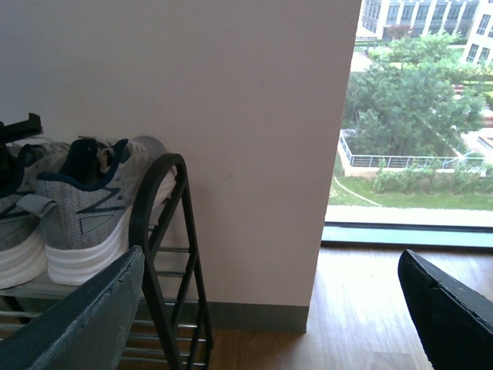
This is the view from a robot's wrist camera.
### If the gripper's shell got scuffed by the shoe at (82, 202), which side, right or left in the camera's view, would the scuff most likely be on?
left

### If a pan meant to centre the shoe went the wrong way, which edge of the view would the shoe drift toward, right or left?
left

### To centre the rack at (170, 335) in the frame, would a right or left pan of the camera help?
left

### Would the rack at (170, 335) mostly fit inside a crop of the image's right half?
no

